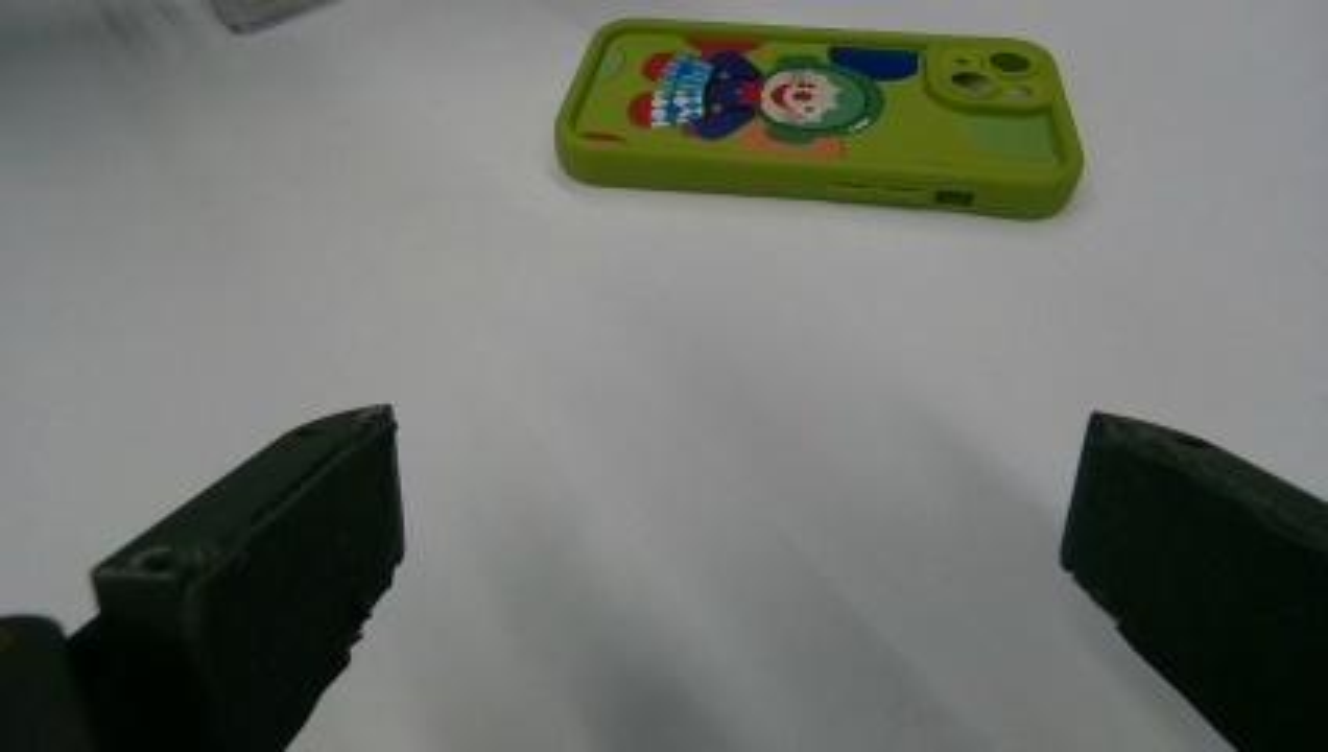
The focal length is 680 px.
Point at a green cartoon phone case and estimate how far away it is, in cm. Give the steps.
Position in the image: (725, 108)
Opposite edges: (570, 92), (1073, 132)
Size in pixels = sqrt((1073 - 570)**2 + (132 - 92)**2) = 505 px
Physical size ~ 14.8 cm
Depth = focal length * physical size / size in pixels = 680 * 14.8 / 505 = 19.9 cm
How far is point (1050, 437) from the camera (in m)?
0.149
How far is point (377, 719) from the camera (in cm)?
12.4
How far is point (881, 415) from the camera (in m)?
0.155
